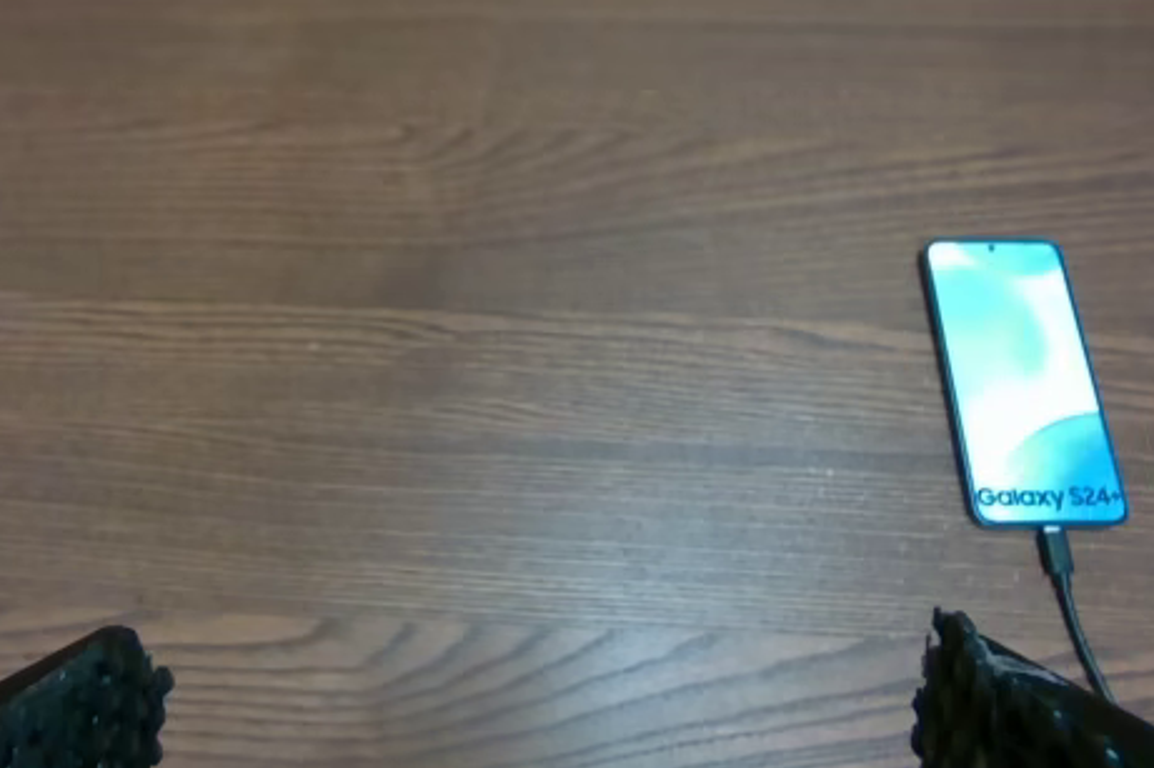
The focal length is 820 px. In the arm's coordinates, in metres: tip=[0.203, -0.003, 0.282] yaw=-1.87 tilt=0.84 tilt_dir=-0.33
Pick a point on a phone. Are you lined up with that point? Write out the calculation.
Phone: at (1040, 469)
Going straight down, the gripper lands at: (521, 700)
Gap right in the image ≈ 0.254 m
Gap up in the image ≈ 0.107 m
Image right, in the arm's axes = (cos(yaw), sin(yaw)) = (cos(-1.87), sin(-1.87)) = (-0.295, -0.956)
Image up, in the arm's axes = (-sin(yaw), cos(yaw)) = (0.956, -0.295)
Move = gap right × image right + gap up × image up = 0.254 × (-0.295, -0.956) + 0.107 × (0.956, -0.295) = (0.027, -0.274) m
Goal = tip + move = (0.203, -0.003) + (0.027, -0.274) = (0.230, -0.277) m
Distance to move = √(0.027² + (-0.274)²) = 0.275 m
Lined up (within 0.02 m)? 0.275 ≥ 0.02, so no
